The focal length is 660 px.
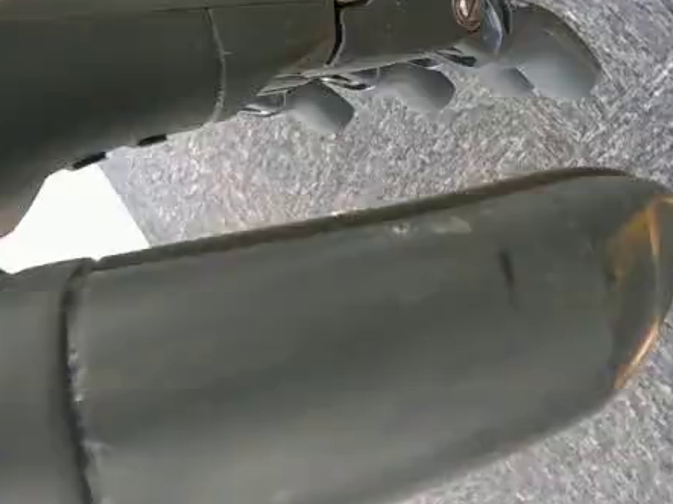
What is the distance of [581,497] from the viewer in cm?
84.4

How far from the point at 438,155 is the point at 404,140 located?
60mm

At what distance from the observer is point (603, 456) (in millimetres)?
794

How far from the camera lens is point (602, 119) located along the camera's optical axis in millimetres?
643

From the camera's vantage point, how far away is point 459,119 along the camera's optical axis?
2.592 ft

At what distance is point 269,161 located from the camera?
1.160 m

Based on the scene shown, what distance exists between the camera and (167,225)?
1.534 meters

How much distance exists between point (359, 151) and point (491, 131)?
24.6cm

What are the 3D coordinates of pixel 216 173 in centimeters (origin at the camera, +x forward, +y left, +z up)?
(131.3, 22.7, 15.1)

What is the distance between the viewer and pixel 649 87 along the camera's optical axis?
0.593 metres

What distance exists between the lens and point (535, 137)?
715 millimetres

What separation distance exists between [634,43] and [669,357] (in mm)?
340

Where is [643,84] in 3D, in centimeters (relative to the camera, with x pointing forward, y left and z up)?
(59.5, -29.2, 16.0)

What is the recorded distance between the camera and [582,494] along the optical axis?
839 millimetres

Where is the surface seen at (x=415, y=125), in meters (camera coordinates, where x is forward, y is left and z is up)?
(0.854, -0.105, 0.165)
